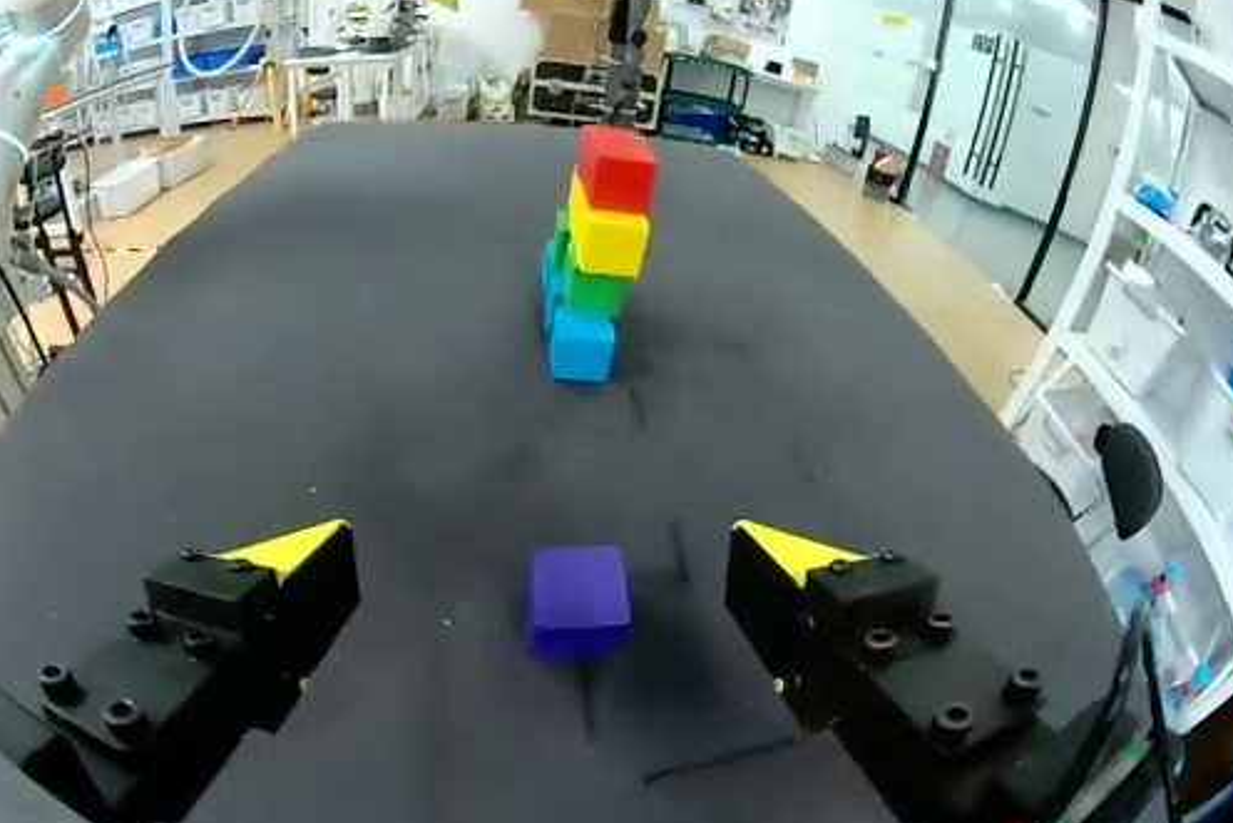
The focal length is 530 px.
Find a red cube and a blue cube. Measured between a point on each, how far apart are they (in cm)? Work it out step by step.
Red cube: at (620, 170), depth ≈ 24.6 cm
Blue cube: at (580, 339), depth ≈ 27.2 cm
Difference in the image plane ≈ 8.4 cm
Depth difference = 27.2 - 24.6 = 2.6 cm
Distance = √(difference in the image plane² + depth difference²) = √(8.4² + 2.6²) = 8.8 cm
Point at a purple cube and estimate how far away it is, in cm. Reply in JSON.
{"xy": [580, 617], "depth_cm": 14.6}
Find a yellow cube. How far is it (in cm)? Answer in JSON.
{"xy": [607, 239], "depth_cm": 25.5}
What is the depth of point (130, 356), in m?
0.25
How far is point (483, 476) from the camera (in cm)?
22.6
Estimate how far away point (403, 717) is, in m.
0.14
